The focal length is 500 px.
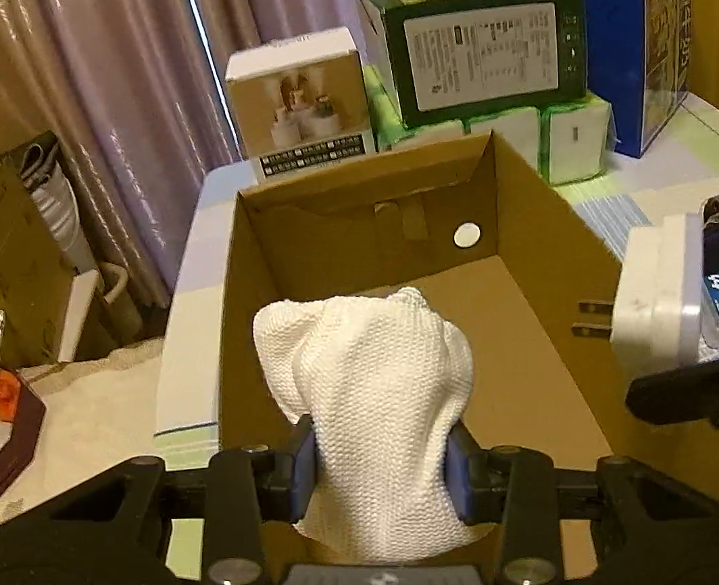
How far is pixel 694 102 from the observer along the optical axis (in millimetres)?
655

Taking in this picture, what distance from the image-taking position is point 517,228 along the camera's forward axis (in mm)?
401

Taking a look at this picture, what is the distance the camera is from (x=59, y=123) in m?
1.306

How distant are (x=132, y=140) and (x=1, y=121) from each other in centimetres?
52.4

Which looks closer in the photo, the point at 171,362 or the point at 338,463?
the point at 338,463

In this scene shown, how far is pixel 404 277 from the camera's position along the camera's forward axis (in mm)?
468

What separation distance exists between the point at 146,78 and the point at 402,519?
158.8cm

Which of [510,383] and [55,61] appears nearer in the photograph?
[510,383]

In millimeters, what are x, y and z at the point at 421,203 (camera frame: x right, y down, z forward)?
(51, -75, 417)

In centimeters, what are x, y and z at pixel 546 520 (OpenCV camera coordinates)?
(2.9, 3.6, 7.1)

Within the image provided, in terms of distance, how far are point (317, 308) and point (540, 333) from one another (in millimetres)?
285

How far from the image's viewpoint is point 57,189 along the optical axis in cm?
125.9

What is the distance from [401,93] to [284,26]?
1075mm

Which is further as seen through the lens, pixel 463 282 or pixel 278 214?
pixel 463 282

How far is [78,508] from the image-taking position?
0.072m

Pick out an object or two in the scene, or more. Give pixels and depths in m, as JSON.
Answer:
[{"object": "white carton", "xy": [299, 106], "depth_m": 0.491}, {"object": "open cardboard box", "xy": [539, 228], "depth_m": 0.349}, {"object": "blue carton", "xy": [644, 52], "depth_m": 0.465}, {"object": "small round white disc", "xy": [468, 235], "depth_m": 0.448}, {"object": "white knitted cloth", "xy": [370, 390], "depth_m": 0.141}, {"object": "green carton", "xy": [478, 45], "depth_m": 0.439}]

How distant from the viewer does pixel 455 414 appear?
144mm

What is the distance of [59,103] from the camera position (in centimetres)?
126.9
